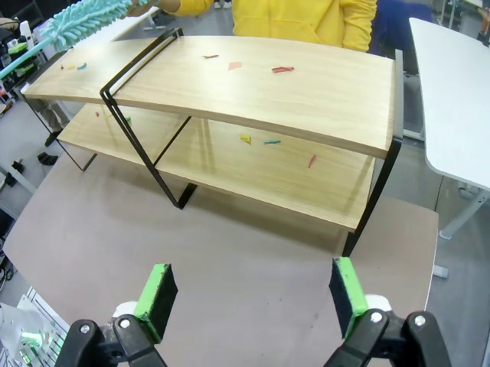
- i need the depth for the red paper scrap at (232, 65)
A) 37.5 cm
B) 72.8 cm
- A
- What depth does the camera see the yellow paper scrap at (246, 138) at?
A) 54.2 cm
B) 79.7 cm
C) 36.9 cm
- A
